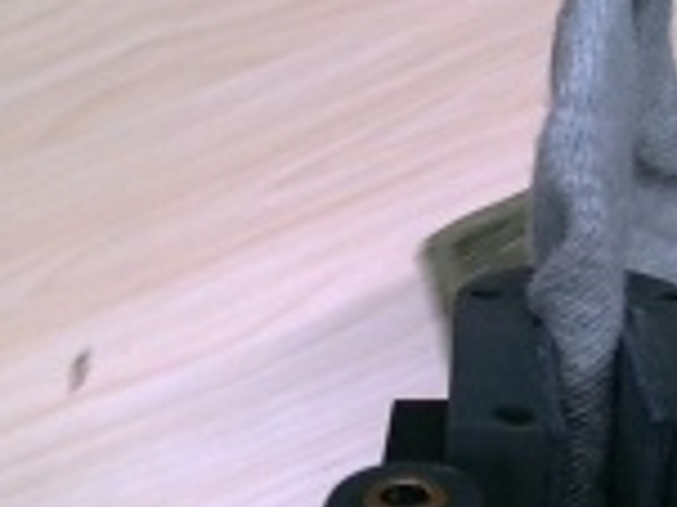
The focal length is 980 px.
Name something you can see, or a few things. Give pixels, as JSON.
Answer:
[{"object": "sock", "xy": [625, 105]}]

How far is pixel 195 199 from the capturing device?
16.10 inches

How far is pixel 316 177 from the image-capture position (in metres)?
0.40

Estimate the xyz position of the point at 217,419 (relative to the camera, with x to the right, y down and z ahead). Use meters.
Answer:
(-0.043, 0.061, 0.361)

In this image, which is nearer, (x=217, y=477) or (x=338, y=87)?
(x=217, y=477)

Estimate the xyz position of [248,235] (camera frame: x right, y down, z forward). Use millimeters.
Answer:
(-33, -6, 397)

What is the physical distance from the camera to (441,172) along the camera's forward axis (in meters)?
0.40

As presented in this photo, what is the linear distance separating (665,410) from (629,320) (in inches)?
0.94

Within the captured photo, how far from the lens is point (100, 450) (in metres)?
0.36

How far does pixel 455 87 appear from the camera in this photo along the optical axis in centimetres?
41.4

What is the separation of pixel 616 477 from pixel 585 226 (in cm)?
2.7

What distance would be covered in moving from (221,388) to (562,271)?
0.28m

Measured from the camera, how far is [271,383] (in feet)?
1.19

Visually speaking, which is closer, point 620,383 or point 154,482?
point 620,383

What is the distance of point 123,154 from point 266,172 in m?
0.06

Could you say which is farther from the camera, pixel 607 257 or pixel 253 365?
pixel 253 365

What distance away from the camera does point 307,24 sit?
44.3cm

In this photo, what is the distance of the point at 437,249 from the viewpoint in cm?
24.2
